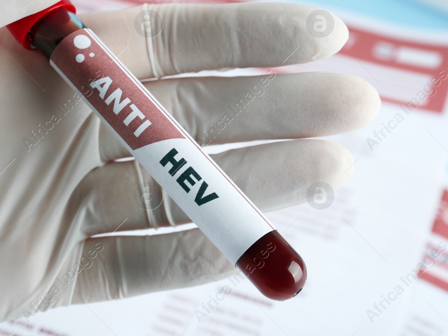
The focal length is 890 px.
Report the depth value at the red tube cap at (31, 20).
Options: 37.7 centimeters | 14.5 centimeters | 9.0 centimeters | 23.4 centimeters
23.4 centimeters
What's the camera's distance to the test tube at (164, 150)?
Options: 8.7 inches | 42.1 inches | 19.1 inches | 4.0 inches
8.7 inches
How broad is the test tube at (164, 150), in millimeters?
13 millimeters
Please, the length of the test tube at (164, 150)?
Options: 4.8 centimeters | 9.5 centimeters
9.5 centimeters
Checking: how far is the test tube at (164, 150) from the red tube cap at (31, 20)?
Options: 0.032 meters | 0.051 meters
0.051 meters
